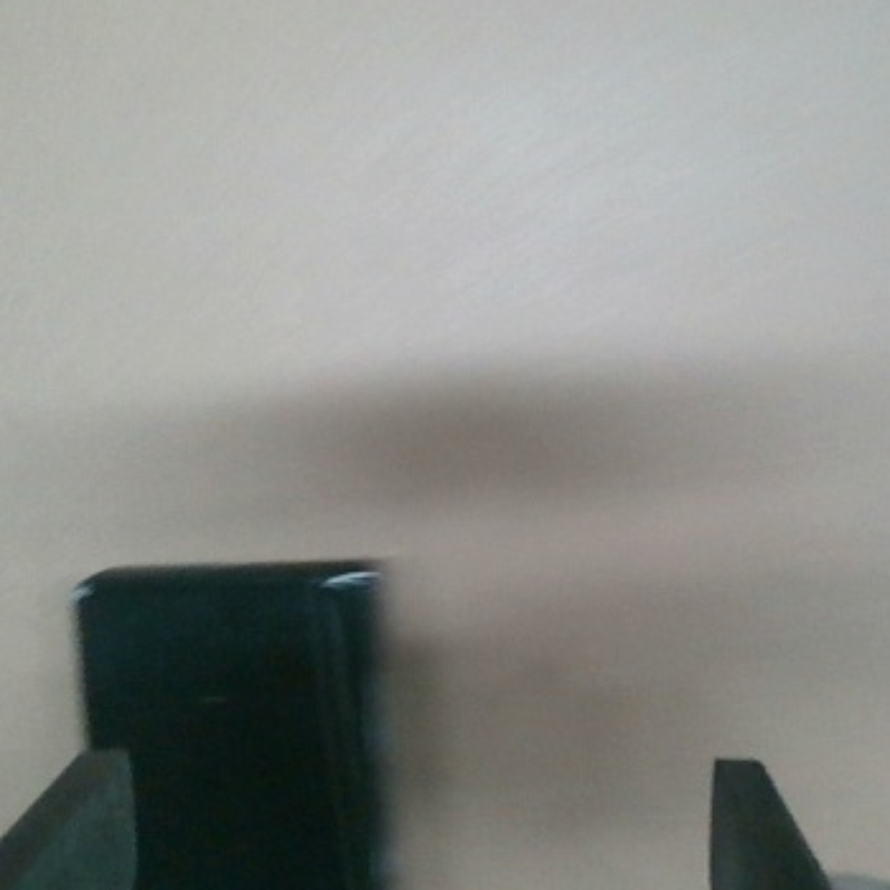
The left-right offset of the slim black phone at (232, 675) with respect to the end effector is 5.1 cm left.
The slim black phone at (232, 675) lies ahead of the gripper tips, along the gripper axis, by 6.9 cm.
